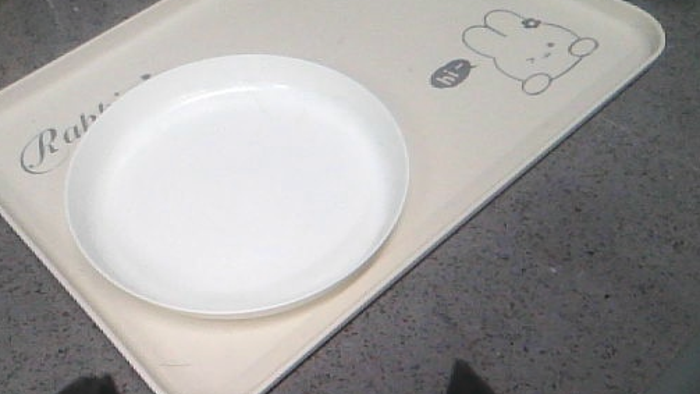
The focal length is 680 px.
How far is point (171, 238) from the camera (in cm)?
36.1
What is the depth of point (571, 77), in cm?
41.4
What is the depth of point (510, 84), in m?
0.415
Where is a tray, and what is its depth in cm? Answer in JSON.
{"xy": [490, 61], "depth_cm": 42.7}
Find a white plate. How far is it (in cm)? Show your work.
Location: (240, 183)
Edge pixels: (67, 185), (407, 185)
Apparent span = 407 - 67 = 340 px
Real span ≈ 18.0 cm
Distance from the camera = focal length · real span / apparent span = 680 · 18.0 / 340 = 36.0 cm
